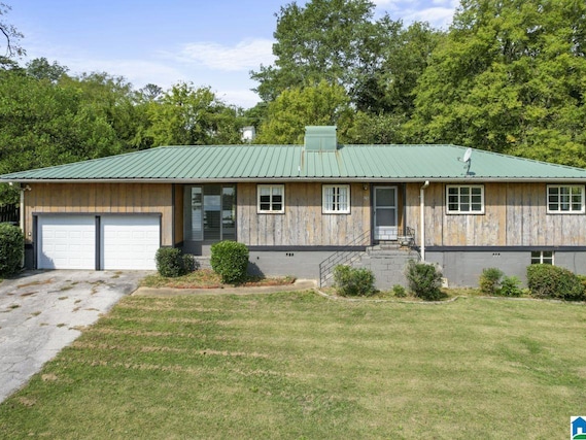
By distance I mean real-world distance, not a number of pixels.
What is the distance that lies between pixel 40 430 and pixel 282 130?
2214cm

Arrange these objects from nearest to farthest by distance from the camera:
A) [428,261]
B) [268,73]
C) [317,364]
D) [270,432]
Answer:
[270,432], [317,364], [428,261], [268,73]

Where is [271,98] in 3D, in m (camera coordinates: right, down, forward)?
(-1.93, -10.96, 33.56)

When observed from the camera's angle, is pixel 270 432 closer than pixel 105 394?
Yes

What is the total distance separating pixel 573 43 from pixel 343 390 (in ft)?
80.8

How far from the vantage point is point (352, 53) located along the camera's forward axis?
30.9 m

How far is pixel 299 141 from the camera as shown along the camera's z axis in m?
24.1

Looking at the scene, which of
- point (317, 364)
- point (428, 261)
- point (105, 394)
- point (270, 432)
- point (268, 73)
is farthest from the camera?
point (268, 73)

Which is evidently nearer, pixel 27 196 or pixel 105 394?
pixel 105 394

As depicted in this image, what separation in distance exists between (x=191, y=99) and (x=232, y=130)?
367cm

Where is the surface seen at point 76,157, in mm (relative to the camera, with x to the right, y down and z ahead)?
(-10905, -3171, 19049)

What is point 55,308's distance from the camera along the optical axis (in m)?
9.55

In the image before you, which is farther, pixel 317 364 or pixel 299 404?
pixel 317 364

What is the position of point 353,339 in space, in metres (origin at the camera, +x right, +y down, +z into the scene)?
(1.31, 2.56, 7.94)

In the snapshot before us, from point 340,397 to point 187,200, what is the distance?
9.95 meters

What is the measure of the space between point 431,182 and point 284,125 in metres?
14.3

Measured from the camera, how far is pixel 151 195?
1305 cm

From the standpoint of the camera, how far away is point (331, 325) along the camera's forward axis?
28.8 ft

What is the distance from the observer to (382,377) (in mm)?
6266

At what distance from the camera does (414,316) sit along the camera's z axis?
30.8 ft

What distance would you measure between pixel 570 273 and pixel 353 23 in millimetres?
27606

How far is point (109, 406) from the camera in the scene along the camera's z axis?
17.6 feet

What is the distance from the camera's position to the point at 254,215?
508 inches
